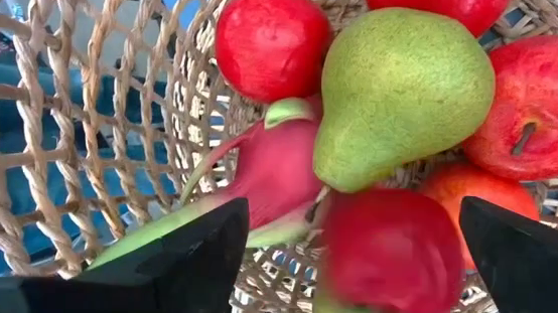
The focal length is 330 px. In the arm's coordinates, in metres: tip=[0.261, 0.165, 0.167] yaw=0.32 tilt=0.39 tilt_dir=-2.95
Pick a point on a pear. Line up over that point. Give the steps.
Pear: at (403, 98)
Where the gripper would land: (383, 166)
Offset right in the image ≈ 0.006 m
Offset up in the image ≈ 0.032 m
Image right, in the arm's axes = (cos(yaw), sin(yaw)) = (cos(0.32), sin(0.32)) = (0.949, 0.315)
Image up, in the arm's axes = (-sin(yaw), cos(yaw)) = (-0.315, 0.949)
Move = offset right × image right + offset up × image up = 0.006 × (0.949, 0.315) + 0.032 × (-0.315, 0.949) = (-0.004, 0.032) m
New position = tip + move = (0.261, 0.165) + (-0.004, 0.032) = (0.257, 0.197) m
Length of the move = √((-0.004)² + 0.032²) = 0.032 m
Lined up already (within 0.02 m)? 0.032 ≥ 0.02, so no
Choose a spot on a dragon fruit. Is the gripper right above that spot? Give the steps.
Dragon fruit: at (267, 176)
Where the gripper would land: (383, 166)
Offset right in the image ≈ -0.065 m
Offset up in the image ≈ -0.016 m
Image right, in the arm's axes = (cos(yaw), sin(yaw)) = (cos(0.32), sin(0.32)) = (0.949, 0.315)
Image up, in the arm's axes = (-sin(yaw), cos(yaw)) = (-0.315, 0.949)
Move = offset right × image right + offset up × image up = -0.065 × (0.949, 0.315) + (-0.016) × (-0.315, 0.949) = (-0.057, -0.036) m
New position = tip + move = (0.261, 0.165) + (-0.057, -0.036) = (0.204, 0.129) m
Length of the move = √((-0.057)² + (-0.036)²) = 0.067 m
Lined up (within 0.02 m)? 0.067 ≥ 0.02, so no
